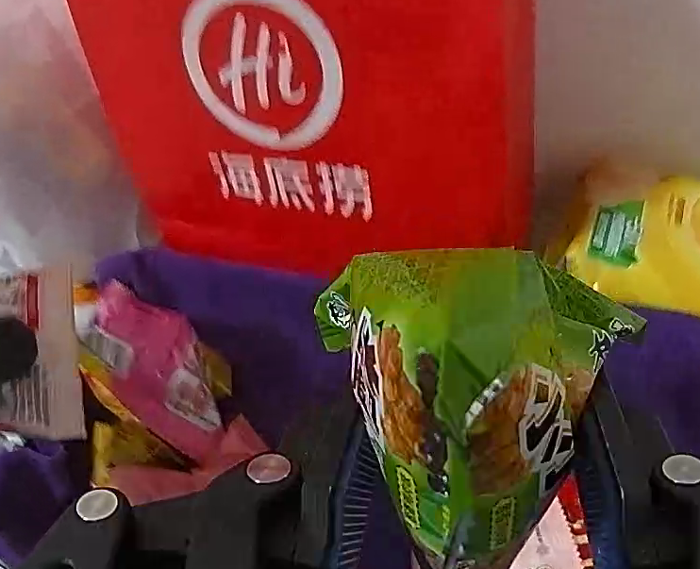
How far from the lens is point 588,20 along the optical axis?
281mm

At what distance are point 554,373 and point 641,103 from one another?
0.952 ft

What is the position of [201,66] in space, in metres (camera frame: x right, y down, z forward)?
(-0.074, -0.099, 0.257)

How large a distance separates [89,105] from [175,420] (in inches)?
8.39

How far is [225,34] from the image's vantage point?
0.239 m

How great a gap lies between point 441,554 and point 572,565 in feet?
0.448

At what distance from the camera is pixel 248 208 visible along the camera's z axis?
12.41 inches

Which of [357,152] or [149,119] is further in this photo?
[149,119]

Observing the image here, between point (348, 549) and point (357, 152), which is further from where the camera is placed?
point (357, 152)

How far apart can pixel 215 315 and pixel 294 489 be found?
0.271 metres

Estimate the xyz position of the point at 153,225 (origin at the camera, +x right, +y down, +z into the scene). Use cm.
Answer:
(-13.9, -3.7, 39.0)

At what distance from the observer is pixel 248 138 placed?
0.279m

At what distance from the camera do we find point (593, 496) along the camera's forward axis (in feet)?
0.269

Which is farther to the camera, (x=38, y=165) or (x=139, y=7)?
(x=38, y=165)

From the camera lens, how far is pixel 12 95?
29.7 centimetres

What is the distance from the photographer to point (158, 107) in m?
0.287

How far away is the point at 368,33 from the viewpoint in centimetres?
21.2

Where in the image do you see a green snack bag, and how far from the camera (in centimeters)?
(475, 372), 7.2 centimeters
